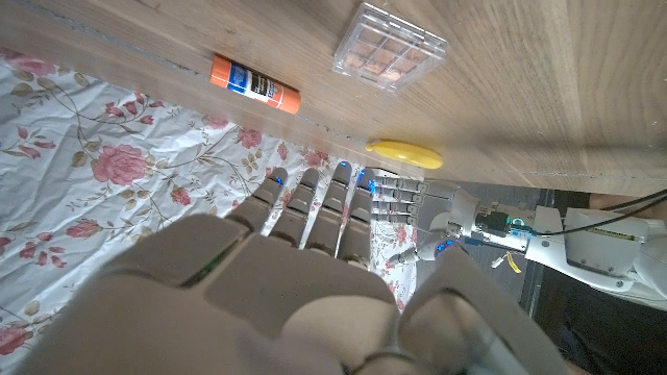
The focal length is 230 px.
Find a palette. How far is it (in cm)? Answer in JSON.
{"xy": [391, 48], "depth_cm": 18.1}
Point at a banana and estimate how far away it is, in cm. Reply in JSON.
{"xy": [403, 155], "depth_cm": 46.0}
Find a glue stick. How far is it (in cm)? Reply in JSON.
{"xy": [255, 83], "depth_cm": 27.6}
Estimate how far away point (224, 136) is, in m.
0.598
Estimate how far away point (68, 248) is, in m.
0.447
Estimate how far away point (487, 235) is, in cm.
35.8
